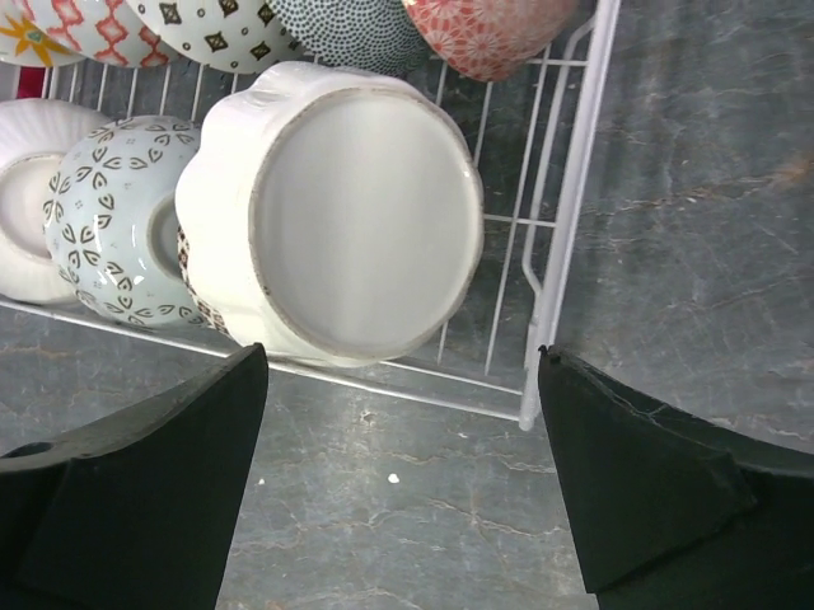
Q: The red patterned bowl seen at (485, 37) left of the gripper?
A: no
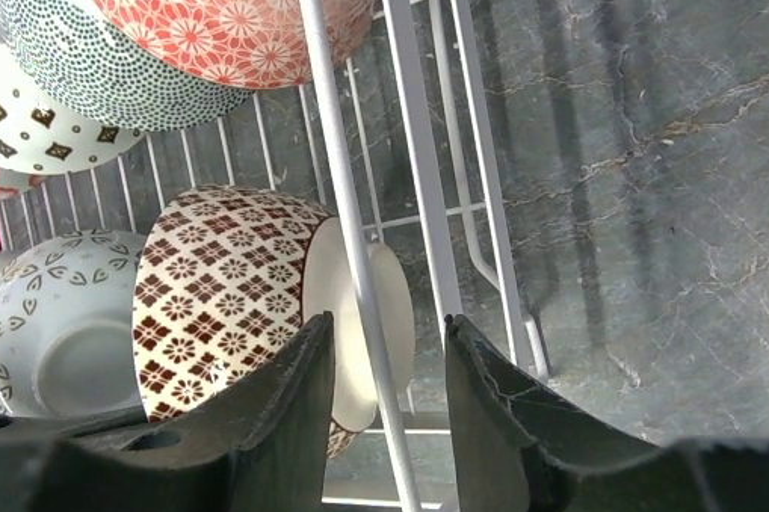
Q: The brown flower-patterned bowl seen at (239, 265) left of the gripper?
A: yes
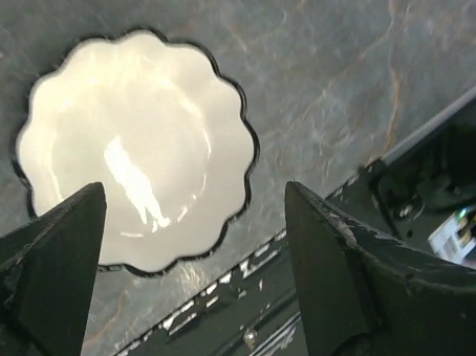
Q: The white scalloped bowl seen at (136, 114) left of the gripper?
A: yes
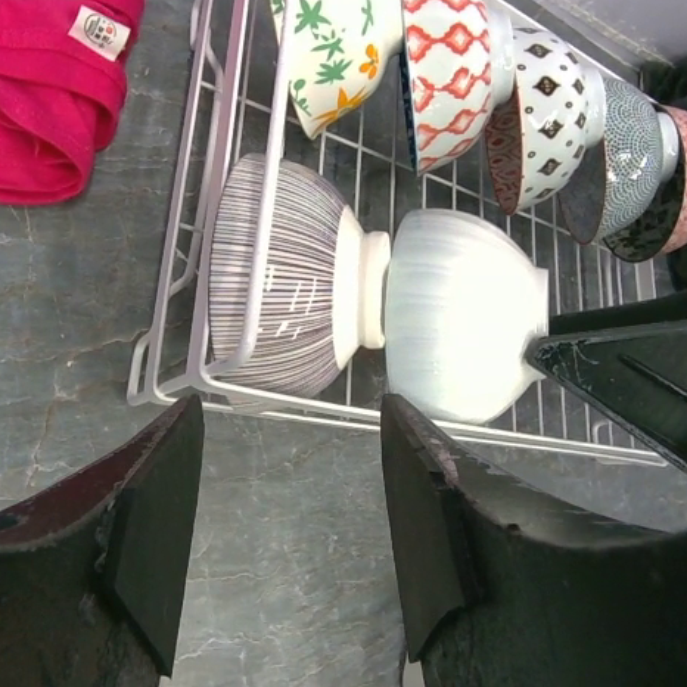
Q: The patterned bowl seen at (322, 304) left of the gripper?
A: no
